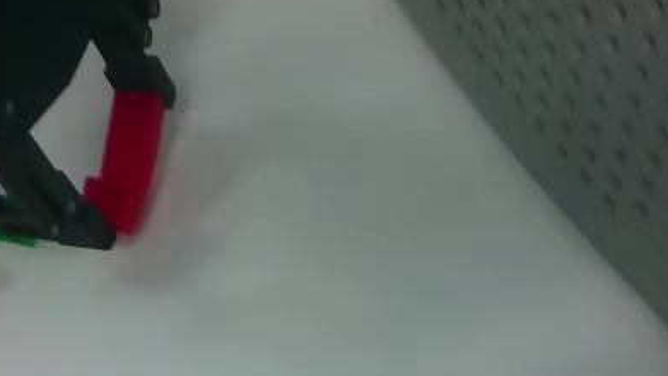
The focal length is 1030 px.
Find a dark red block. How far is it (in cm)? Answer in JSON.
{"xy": [118, 190], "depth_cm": 33.9}
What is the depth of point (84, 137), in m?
0.362
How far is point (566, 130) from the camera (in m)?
0.270
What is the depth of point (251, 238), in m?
0.332
